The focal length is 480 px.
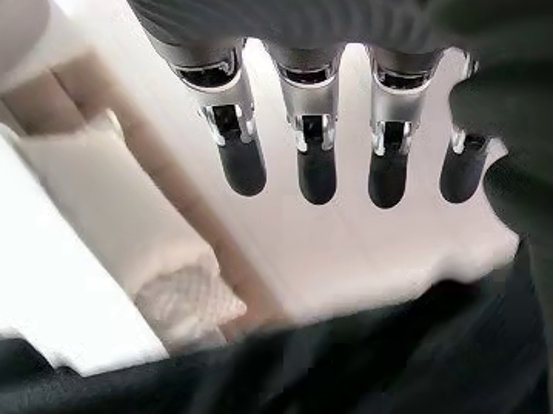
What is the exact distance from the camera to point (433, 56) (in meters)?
0.14

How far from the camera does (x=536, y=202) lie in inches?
2.51

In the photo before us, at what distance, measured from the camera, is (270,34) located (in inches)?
3.69

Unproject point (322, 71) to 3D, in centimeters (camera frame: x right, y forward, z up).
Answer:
(1.5, 15.6, 4.0)

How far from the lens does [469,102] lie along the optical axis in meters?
0.07

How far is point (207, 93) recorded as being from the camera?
0.489ft

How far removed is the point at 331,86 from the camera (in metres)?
0.17

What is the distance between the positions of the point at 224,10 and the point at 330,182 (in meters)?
0.10

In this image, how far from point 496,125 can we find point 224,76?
91 mm

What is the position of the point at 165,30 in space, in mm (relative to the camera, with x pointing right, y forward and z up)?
(-19, 100, 31)

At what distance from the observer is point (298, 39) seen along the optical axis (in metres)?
0.09

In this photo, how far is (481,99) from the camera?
6.7 centimetres

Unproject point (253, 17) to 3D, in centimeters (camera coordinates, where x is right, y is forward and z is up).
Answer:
(-0.3, 9.0, 3.1)

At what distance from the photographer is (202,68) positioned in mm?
137
